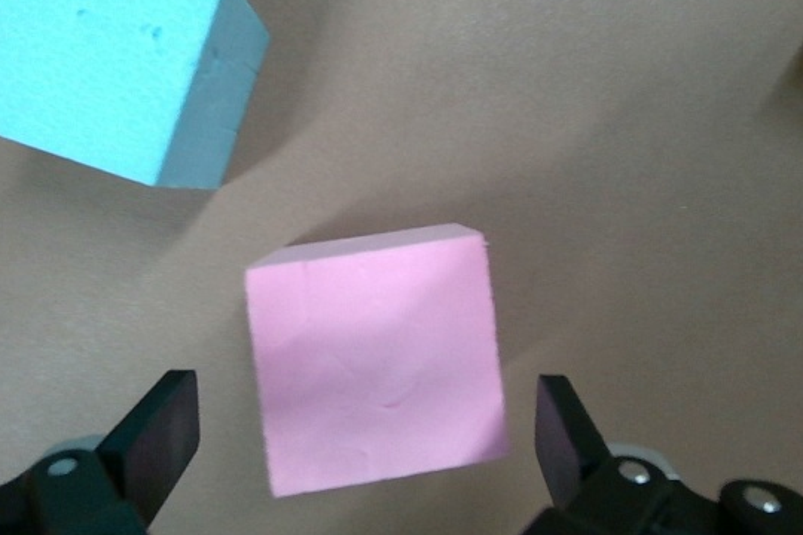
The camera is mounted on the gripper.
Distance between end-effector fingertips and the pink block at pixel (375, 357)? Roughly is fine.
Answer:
Something like 1 inch.
